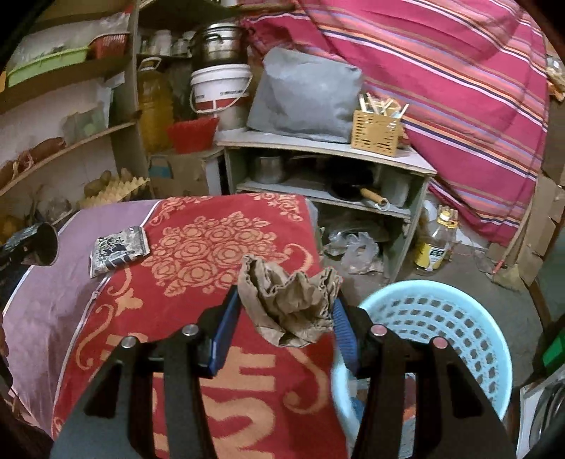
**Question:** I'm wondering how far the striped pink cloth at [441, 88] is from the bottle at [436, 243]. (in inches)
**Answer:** around 28.7 inches

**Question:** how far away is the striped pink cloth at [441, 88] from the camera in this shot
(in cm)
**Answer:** around 61.0 centimetres

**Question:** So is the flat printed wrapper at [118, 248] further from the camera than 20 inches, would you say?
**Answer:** no

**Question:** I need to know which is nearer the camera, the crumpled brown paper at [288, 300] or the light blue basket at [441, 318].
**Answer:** the crumpled brown paper

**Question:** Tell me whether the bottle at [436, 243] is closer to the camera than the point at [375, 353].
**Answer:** no

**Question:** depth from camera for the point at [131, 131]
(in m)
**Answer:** around 0.667 metres

